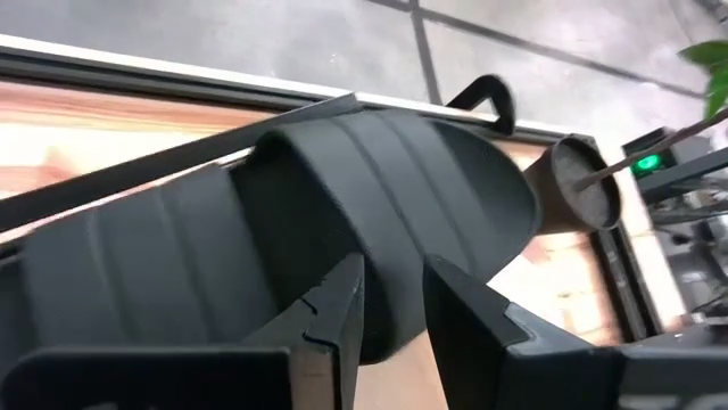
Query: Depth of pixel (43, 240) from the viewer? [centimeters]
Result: 12.2
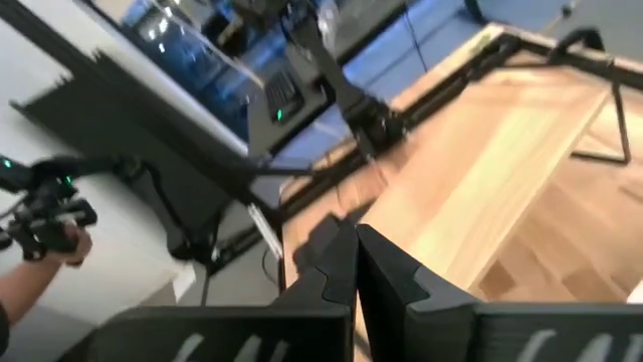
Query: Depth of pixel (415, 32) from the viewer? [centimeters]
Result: 312.7
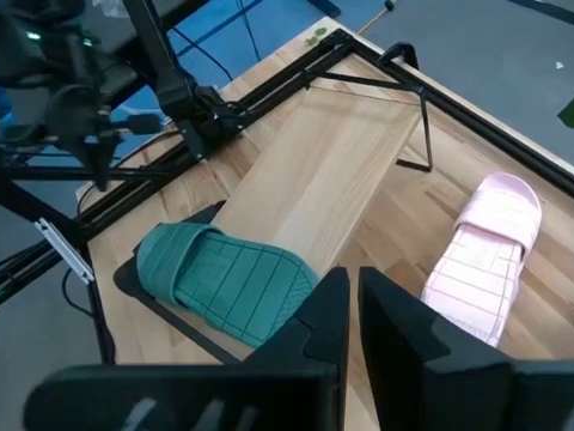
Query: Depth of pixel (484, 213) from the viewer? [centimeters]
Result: 49.8
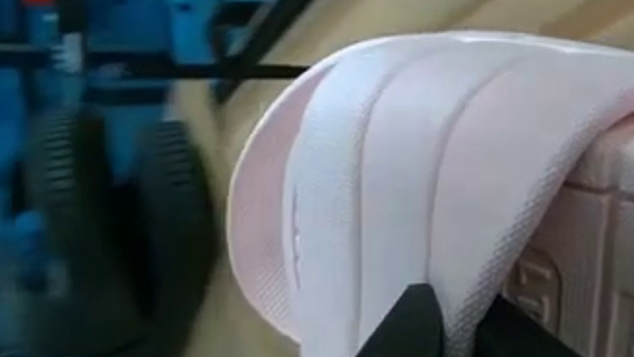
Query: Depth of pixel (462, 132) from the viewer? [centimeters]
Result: 10.5
